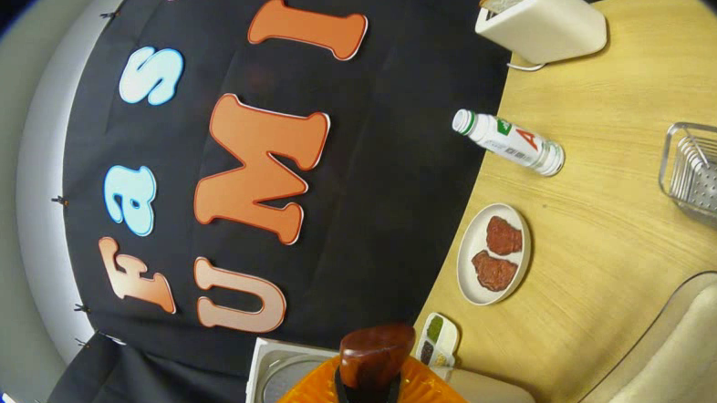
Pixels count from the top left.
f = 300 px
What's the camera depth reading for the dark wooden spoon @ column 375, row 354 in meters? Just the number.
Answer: 0.096
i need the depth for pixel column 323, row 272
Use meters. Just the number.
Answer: 0.738
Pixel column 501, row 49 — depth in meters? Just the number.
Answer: 0.591
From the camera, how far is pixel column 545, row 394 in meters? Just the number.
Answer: 0.253
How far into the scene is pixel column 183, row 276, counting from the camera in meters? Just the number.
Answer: 0.707
